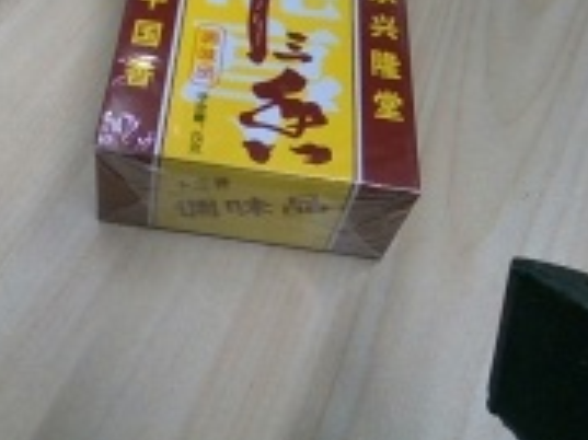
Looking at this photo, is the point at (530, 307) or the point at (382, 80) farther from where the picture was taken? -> the point at (382, 80)
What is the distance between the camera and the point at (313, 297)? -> 5.7 inches
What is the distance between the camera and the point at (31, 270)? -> 5.3 inches
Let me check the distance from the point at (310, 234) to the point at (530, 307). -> 2.3 inches
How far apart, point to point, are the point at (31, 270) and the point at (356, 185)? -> 2.5 inches
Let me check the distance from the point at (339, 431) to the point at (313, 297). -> 1.1 inches
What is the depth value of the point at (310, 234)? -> 5.8 inches
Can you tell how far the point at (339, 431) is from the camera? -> 5.2 inches
